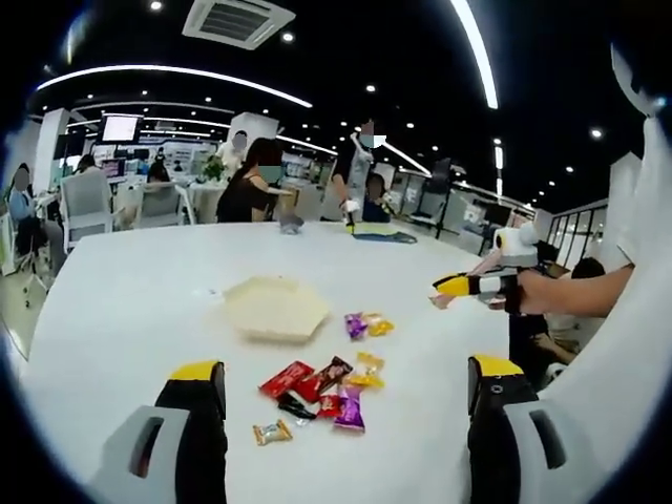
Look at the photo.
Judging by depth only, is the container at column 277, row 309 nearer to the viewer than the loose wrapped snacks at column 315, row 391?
nope
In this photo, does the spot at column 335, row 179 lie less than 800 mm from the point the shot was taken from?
nope
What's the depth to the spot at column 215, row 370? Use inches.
about 3.3 in
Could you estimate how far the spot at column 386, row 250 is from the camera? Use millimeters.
about 1107 mm
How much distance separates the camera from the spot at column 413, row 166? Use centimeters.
about 553.6 cm
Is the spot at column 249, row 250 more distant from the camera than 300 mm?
yep
